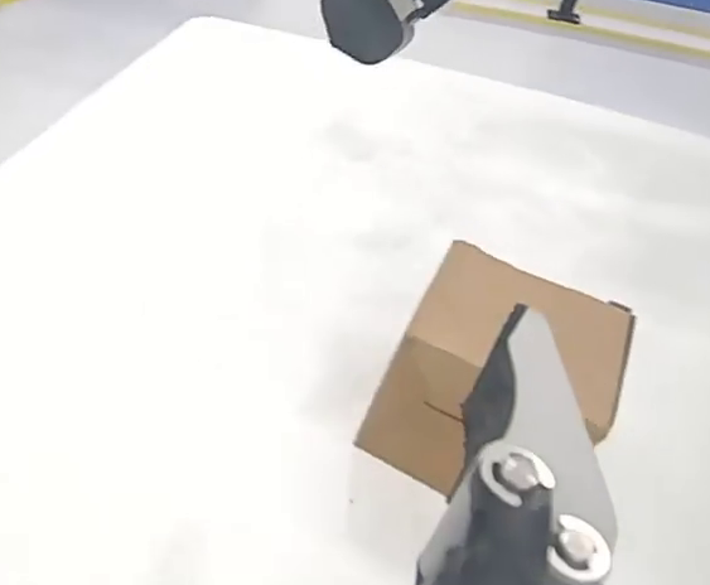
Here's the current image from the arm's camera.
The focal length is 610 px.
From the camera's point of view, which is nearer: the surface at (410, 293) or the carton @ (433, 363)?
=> carton @ (433, 363)
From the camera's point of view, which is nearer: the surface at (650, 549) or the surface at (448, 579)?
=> surface at (448, 579)
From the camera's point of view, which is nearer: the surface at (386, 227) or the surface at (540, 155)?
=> surface at (386, 227)
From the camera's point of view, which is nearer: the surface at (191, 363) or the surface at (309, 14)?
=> surface at (191, 363)
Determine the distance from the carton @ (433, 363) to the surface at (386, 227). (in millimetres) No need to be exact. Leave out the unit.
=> 207
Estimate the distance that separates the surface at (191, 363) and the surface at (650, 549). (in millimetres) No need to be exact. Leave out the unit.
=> 230
